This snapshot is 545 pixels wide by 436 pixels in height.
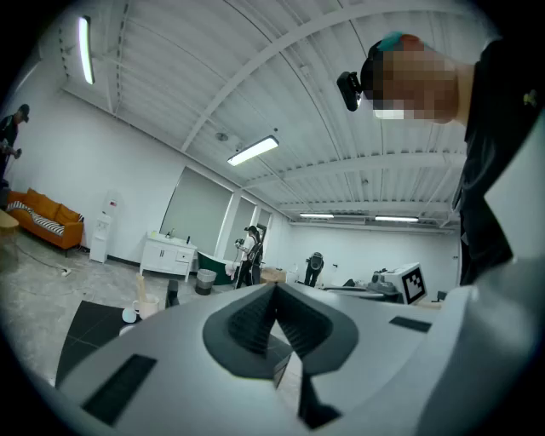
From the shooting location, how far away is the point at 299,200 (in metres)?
4.119

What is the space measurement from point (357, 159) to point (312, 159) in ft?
2.520

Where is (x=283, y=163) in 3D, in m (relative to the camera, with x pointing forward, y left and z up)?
(2.529, -0.237, 1.135)

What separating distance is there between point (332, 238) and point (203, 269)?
14.274 feet

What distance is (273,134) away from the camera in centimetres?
182.4

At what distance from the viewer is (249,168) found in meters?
2.970

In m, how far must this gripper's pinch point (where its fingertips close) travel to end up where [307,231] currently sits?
5.392

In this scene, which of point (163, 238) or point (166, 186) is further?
point (166, 186)

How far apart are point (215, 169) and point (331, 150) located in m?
2.667

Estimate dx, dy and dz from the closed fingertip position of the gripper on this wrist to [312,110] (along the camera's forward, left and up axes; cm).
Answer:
(116.1, -49.1, 139.6)

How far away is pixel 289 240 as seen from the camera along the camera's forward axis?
18.665 ft

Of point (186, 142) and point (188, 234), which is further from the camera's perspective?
point (188, 234)

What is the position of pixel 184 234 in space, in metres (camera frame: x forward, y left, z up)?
(2.741, 2.126, -0.384)

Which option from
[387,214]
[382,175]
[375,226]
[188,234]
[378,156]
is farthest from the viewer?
[375,226]

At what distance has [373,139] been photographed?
133.3cm

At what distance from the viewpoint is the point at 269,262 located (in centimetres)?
495.1

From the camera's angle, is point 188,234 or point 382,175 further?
point 188,234

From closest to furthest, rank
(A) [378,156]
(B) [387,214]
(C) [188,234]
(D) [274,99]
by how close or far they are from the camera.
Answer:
(D) [274,99] < (A) [378,156] < (C) [188,234] < (B) [387,214]

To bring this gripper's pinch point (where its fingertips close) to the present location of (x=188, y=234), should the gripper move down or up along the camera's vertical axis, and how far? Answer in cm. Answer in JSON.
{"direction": "down", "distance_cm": 33.7}

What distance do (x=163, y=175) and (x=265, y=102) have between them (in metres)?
2.578

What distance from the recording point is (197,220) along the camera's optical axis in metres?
3.005

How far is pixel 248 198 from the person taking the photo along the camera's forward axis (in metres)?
4.152

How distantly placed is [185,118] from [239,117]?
3.536ft

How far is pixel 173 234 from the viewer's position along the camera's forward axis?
2.459 m

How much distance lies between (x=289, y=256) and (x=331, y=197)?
3158mm

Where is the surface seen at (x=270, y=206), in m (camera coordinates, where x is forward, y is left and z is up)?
(4.958, 0.084, 0.476)

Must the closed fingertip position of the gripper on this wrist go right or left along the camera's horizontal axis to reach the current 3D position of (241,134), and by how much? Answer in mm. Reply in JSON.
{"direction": "left", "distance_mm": 544}
